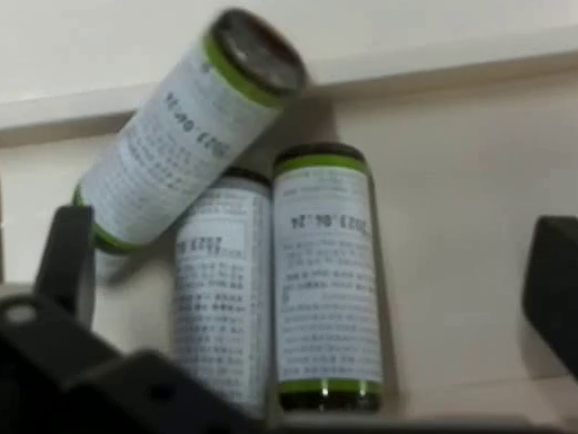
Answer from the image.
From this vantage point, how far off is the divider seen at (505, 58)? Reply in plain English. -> About 0.208 m from the camera.
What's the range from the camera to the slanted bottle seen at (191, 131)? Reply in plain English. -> 0.182 m.
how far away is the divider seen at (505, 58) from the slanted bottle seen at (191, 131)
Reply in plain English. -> About 0.081 m apart.
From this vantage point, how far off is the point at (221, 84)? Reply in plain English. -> The point at (221, 84) sits about 0.174 m away.
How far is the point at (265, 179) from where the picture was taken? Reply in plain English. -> 0.216 m from the camera.
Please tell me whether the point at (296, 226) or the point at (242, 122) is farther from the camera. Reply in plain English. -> The point at (296, 226) is more distant.
